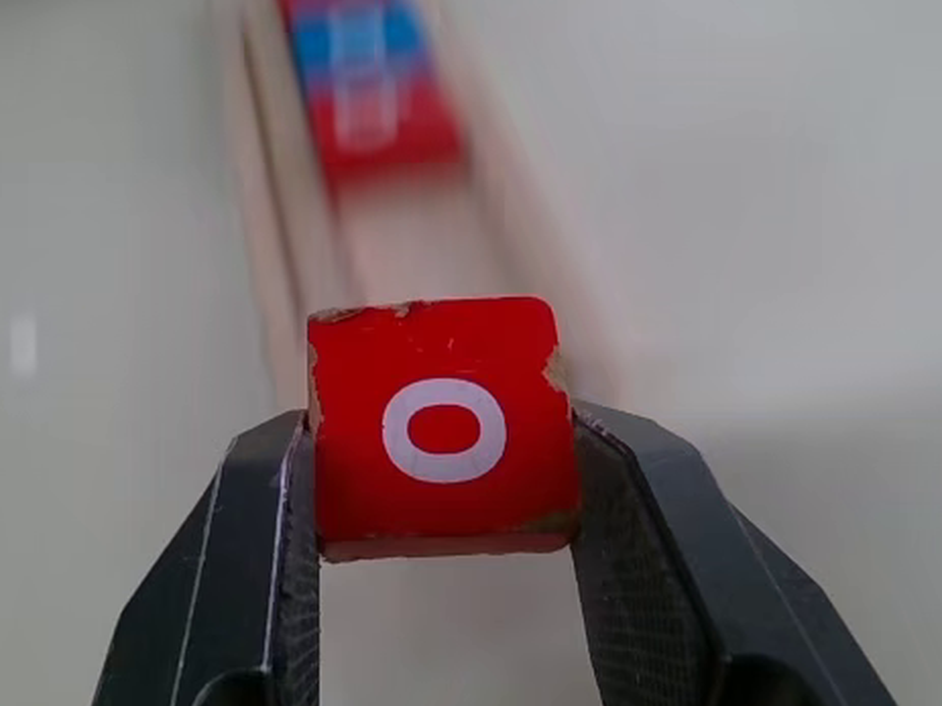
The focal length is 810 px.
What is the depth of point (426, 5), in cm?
20.7
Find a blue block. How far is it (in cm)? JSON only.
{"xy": [359, 35], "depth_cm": 19.0}
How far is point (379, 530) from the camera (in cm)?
9.0
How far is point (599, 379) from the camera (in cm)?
13.9
